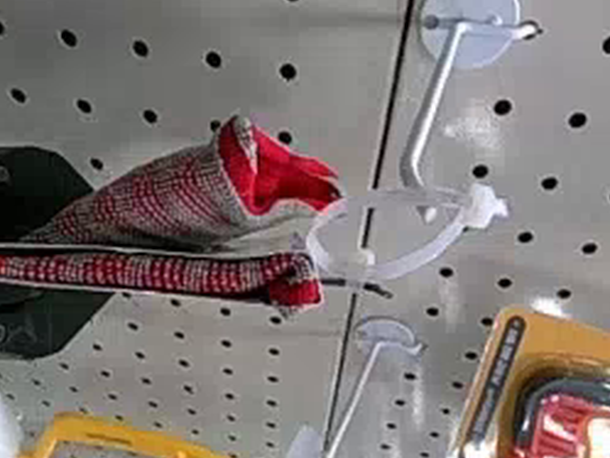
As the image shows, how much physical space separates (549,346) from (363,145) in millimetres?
112

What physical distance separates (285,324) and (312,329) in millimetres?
15

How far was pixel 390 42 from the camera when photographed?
0.191 m

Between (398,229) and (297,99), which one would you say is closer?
(297,99)

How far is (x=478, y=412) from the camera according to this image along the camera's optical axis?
8.59 inches

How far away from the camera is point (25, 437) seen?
448 millimetres

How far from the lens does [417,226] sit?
23.7 centimetres

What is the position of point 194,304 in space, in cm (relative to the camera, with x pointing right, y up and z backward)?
(-6.1, -4.3, -29.9)

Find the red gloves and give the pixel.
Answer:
(155, 199)

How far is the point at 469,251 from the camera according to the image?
0.790 feet

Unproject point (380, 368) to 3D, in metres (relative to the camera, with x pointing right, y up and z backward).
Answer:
(0.045, -0.082, -0.306)

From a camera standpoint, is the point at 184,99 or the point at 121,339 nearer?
the point at 184,99

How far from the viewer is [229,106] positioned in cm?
21.8

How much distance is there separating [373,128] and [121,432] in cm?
17.3

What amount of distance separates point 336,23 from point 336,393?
227 millimetres

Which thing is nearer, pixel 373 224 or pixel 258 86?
pixel 258 86

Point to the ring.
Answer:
(483, 206)

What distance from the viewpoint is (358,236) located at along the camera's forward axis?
0.814 feet

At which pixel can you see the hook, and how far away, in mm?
(425,108), 136 mm

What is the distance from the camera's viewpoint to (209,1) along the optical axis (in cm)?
19.4
